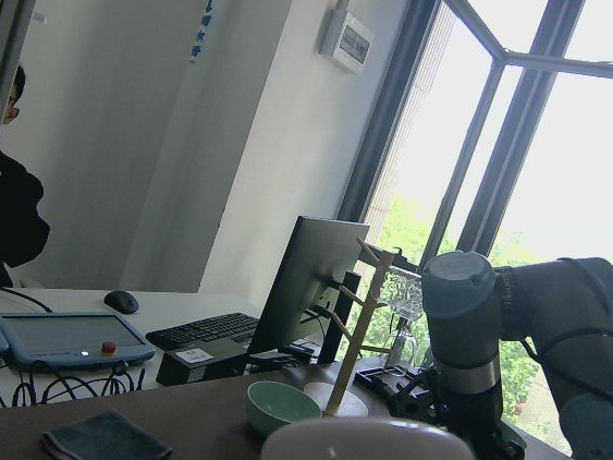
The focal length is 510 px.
distance camera the surface at <197, 229>
Use feet.
Answer: 8.8ft.
Can you tell me whether the surface at <75, 400> or the surface at <250, 224> is closer to the camera?
Answer: The surface at <75, 400>.
Pick the farther one: the surface at <548, 63> or the surface at <248, 109>.
Answer: The surface at <248, 109>.
Which is closer: the surface at <310, 304>, the surface at <298, 348>?
Answer: The surface at <310, 304>.
How far is the surface at <298, 348> from the surface at <250, 224>, in feet?
Answer: 4.5ft.
